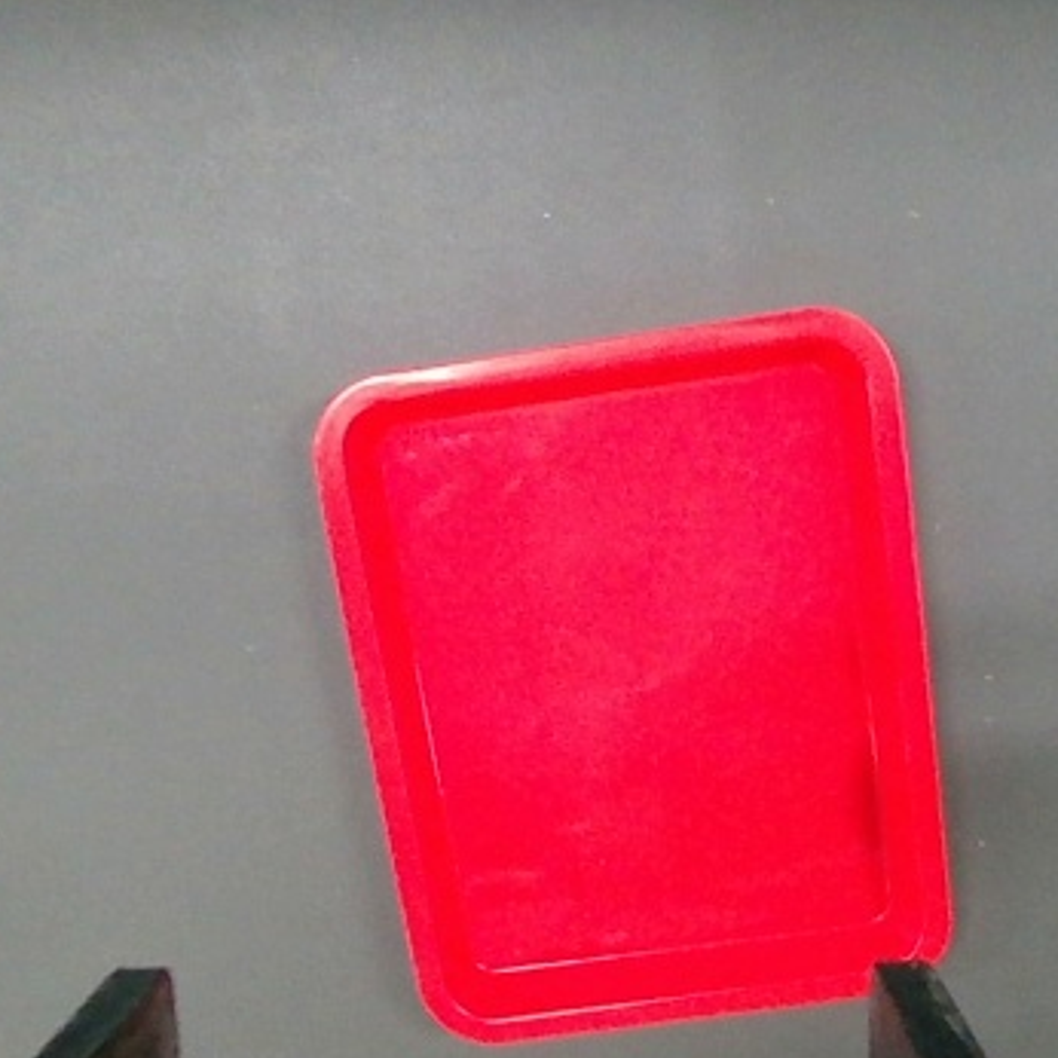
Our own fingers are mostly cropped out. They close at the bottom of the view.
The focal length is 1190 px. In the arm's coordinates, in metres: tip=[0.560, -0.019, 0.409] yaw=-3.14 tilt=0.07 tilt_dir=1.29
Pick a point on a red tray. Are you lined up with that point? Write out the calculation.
Red tray: at (631, 558)
Going straight down, the gripper lands at: (600, 585)
Gap right in the image ≈ 0.015 m
Gap up in the image ≈ 0.014 m
Image right, in the arm's axes = (cos(yaw), sin(yaw)) = (cos(-3.14), sin(-3.14)) = (-1.000, -0.002)
Image up, in the arm's axes = (-sin(yaw), cos(yaw)) = (0.002, -1.000)
Move = gap right * image right + gap up * image up = 0.015 * (-1.000, -0.002) + 0.014 * (0.002, -1.000) = (-0.015, -0.014) m
New position = tip + move = (0.560, -0.019) + (-0.015, -0.014) = (0.545, -0.033) m
Length of the move = sqrt((-0.015)^2 + (-0.014)^2) = 0.021 m
Lined up (within 0.02 m)? 0.021 >= 0.02, so no
